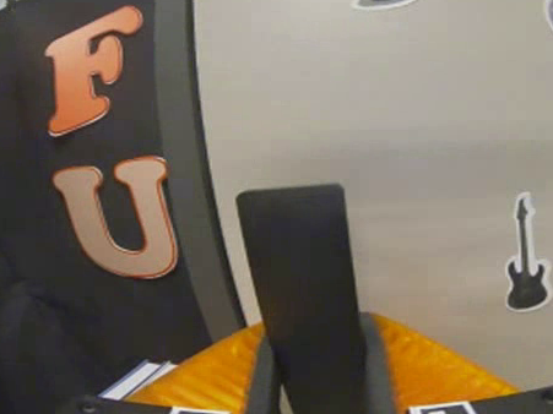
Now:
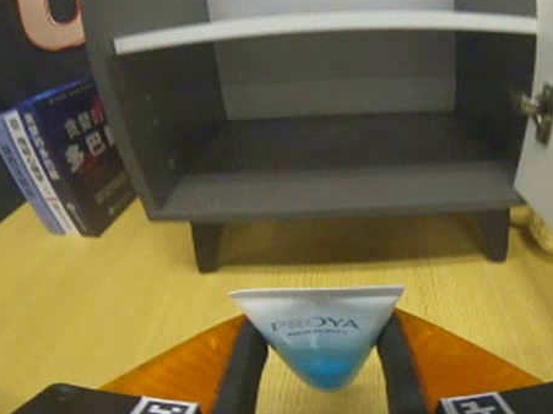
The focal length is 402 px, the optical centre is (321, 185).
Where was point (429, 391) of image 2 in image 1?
on the gripper
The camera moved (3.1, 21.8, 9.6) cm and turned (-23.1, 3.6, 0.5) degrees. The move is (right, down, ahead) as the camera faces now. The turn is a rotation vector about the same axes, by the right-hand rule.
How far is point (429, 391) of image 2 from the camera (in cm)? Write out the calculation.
In image 1: it moves with the camera, so can't triangulate
Depth by eye ≈ 8.4 cm
